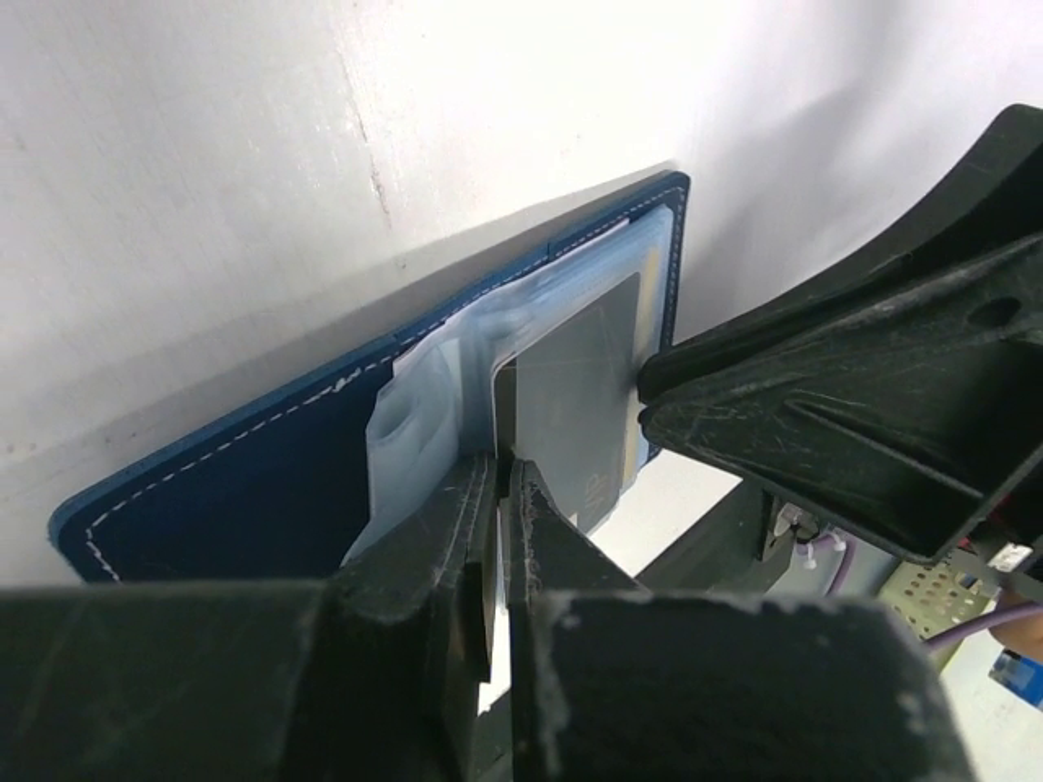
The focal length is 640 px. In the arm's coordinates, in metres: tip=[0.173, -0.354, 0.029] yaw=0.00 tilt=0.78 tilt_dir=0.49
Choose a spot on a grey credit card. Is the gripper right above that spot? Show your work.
Grey credit card: pixel (563, 391)
Where the gripper would land: (460, 430)
Offset right in the image ≈ 0.024 m
Offset up in the image ≈ 0.008 m
Image right, in the arm's axes = (cos(yaw), sin(yaw)) = (cos(0.00), sin(0.00)) = (1.000, 0.000)
Image up, in the arm's axes = (-sin(yaw), cos(yaw)) = (0.000, 1.000)
Move = offset right · image right + offset up · image up = 0.024 · (1.000, 0.000) + 0.008 · (0.000, 1.000) = (0.024, 0.008) m
Target = tip + move = (0.173, -0.354) + (0.024, 0.008) = (0.197, -0.346) m
Distance to move = √(0.024² + 0.008²) = 0.025 m
Lined up (within 0.02 m)? 0.025 ≥ 0.02, so no
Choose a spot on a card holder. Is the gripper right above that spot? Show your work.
Card holder: pixel (258, 496)
Where the gripper would land: (460, 430)
Offset right in the image ≈ -0.051 m
Offset up in the image ≈ 0.010 m (measured parallel to the ground, though from here the point appears below the landing spot)
Image right, in the arm's axes = (cos(yaw), sin(yaw)) = (cos(0.00), sin(0.00)) = (1.000, 0.000)
Image up, in the arm's axes = (-sin(yaw), cos(yaw)) = (0.000, 1.000)
Move = offset right · image right + offset up · image up = -0.051 · (1.000, 0.000) + 0.010 · (0.000, 1.000) = (-0.051, 0.010) m
Target = tip + move = (0.173, -0.354) + (-0.051, 0.010) = (0.122, -0.344) m
Distance to move = √((-0.051)² + 0.010²) = 0.052 m
Lined up (within 0.02 m)? 0.052 ≥ 0.02, so no
